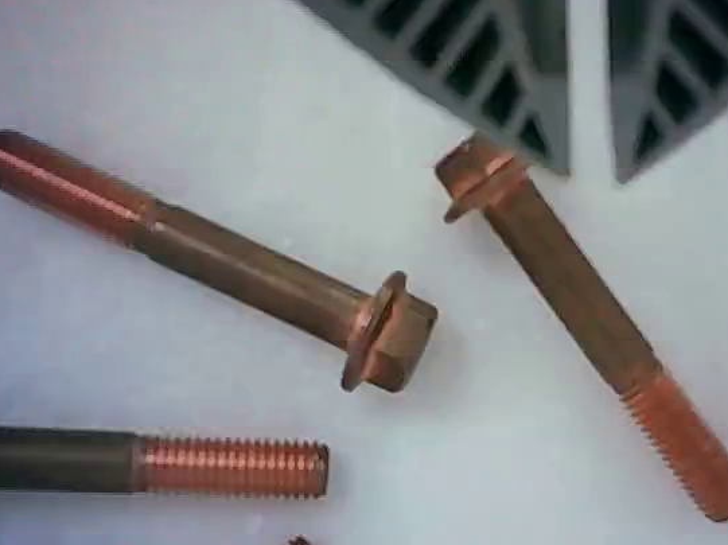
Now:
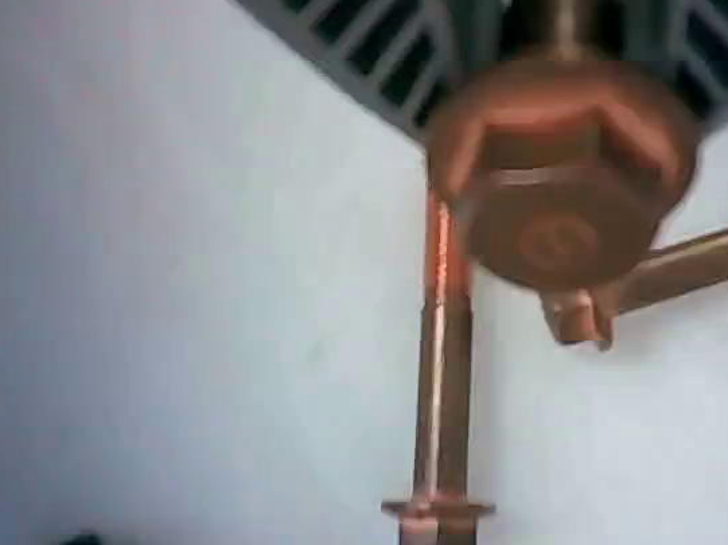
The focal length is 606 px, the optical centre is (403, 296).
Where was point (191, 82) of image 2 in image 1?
out of view
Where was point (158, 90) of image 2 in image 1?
out of view
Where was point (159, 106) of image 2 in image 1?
out of view
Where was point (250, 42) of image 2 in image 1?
out of view
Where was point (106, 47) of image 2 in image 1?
out of view
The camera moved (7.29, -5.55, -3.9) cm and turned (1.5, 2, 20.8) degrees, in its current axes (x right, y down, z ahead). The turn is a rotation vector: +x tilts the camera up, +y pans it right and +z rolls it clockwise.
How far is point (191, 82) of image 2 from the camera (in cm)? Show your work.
In image 1: out of view, so can't triangulate
Depth ≈ 26.0 cm
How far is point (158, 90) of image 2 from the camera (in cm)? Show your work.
In image 1: out of view, so can't triangulate
Depth ≈ 26.1 cm
